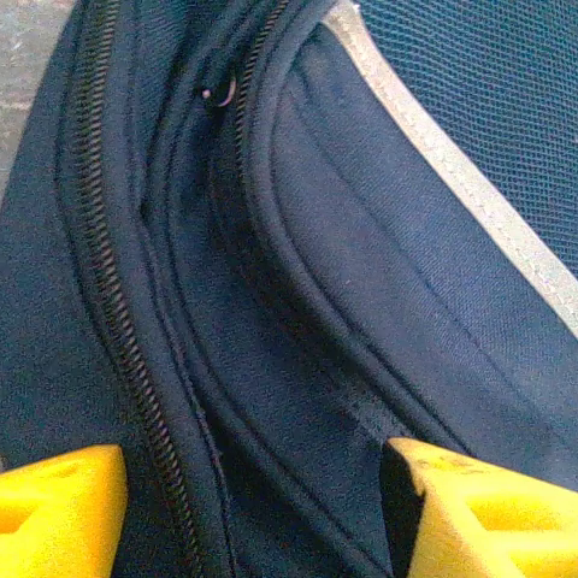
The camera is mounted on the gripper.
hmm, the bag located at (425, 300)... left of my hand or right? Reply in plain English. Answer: The bag? right.
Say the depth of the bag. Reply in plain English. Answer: It's about 146 millimetres away.
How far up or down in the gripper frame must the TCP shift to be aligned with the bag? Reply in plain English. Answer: You need 6 millimetres up.
